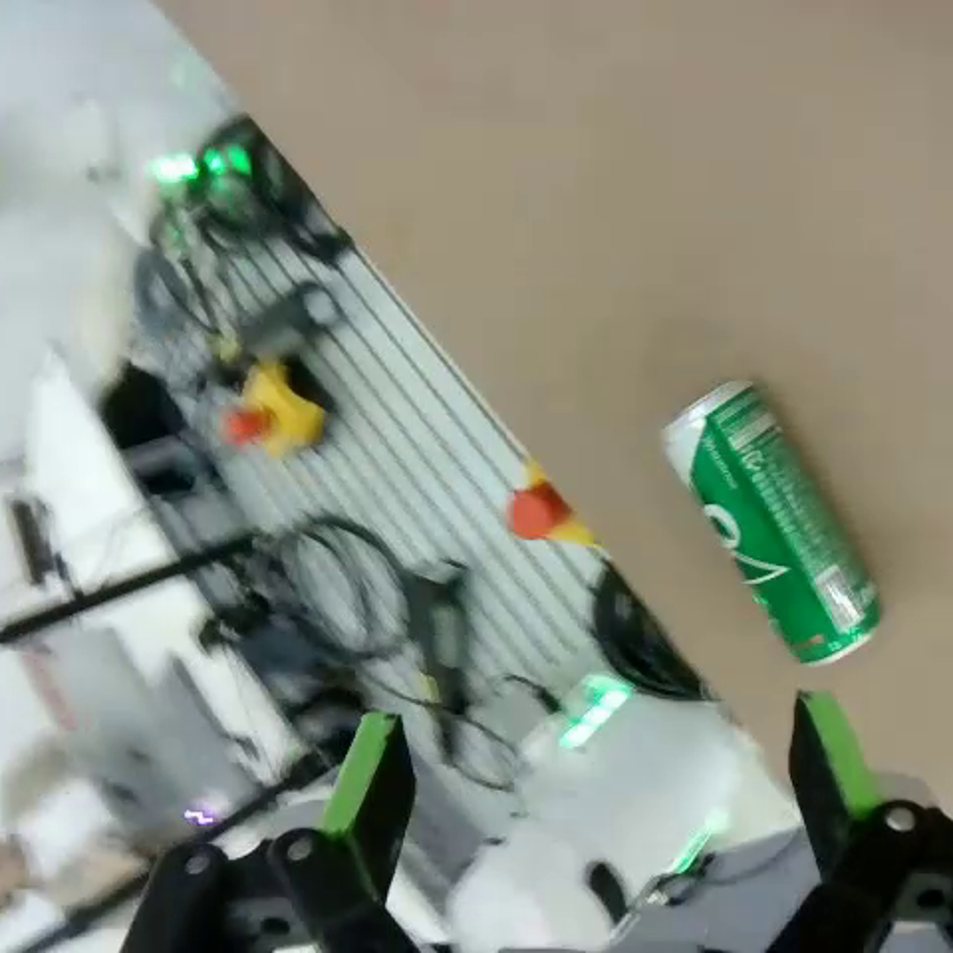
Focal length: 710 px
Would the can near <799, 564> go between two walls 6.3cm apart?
yes
